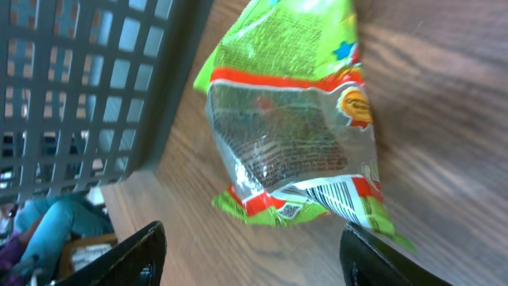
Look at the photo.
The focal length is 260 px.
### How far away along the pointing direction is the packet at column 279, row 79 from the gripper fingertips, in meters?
Around 0.078m.

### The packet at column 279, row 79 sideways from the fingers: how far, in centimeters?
Right by 1.6cm.

